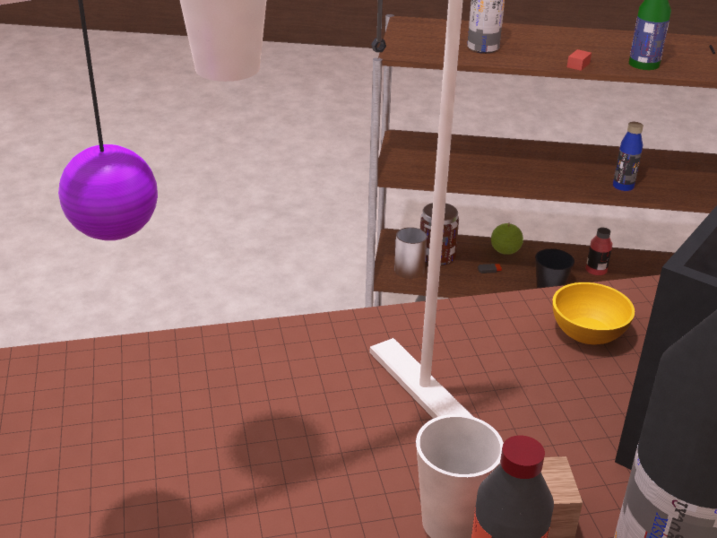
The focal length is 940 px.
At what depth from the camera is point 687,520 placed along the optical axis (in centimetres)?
64.6

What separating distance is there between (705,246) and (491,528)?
315mm

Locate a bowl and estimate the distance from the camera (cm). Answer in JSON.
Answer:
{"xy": [592, 312], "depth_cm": 106.3}

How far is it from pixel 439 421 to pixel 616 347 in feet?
1.047

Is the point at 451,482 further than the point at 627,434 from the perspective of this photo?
No

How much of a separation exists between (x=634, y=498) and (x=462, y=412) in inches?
10.08

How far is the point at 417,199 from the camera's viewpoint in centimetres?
304.4

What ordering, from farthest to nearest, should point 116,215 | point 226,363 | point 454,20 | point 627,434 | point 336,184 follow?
point 336,184 → point 226,363 → point 627,434 → point 454,20 → point 116,215

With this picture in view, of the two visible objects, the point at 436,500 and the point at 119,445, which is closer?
the point at 436,500

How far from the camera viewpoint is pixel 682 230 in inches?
114.92

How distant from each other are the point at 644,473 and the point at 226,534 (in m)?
0.353

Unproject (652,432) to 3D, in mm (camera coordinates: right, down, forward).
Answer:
(201, 112, 644)

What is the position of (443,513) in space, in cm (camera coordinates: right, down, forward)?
(6.9, 20.0, 77.2)

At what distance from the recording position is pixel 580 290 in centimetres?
106.2

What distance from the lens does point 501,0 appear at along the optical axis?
182.0 cm

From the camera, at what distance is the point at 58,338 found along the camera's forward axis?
94.91 inches

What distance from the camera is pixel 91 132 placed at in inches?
133.71

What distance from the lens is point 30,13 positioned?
13.946ft

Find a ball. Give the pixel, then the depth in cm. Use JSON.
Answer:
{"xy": [107, 192], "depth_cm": 62.4}
